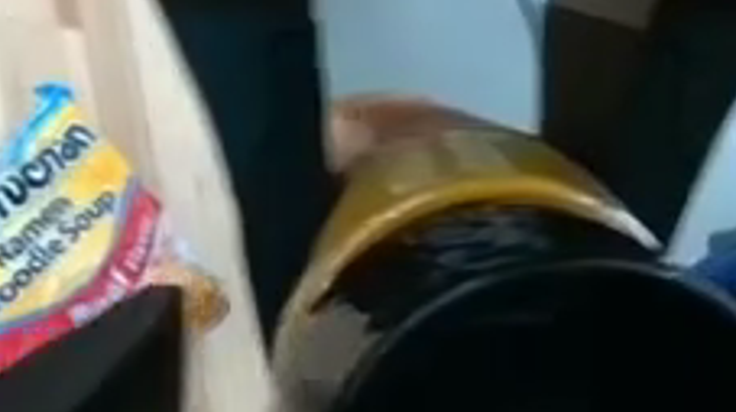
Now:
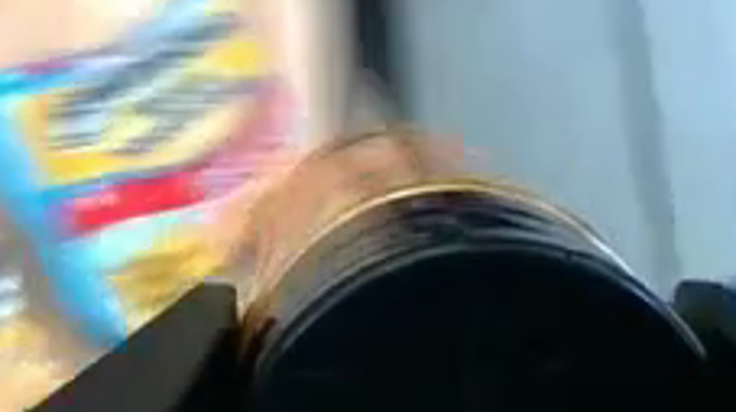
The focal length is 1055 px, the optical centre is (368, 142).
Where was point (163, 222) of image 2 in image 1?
hidden
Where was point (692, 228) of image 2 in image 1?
hidden
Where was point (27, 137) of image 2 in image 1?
out of view
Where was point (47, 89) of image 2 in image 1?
out of view
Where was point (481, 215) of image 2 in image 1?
on the gripper
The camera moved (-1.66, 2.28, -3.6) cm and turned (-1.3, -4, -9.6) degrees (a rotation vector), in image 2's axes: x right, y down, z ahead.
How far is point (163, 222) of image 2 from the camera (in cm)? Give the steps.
Same point in image 1: hidden, so can't triangulate
Depth ≈ 38.7 cm
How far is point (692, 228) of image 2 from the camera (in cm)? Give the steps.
Same point in image 1: hidden, so can't triangulate
Depth ≈ 250.8 cm
